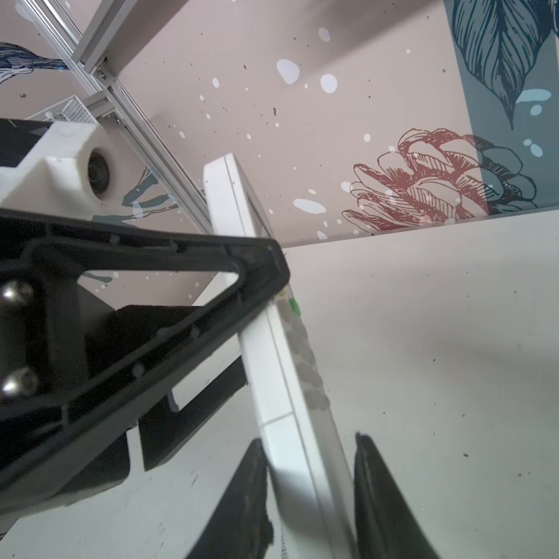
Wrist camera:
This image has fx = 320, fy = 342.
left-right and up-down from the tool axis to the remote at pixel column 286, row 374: Left: 0.2 inches, then up: 0.9 inches.
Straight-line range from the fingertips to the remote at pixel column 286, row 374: 0.9 inches.
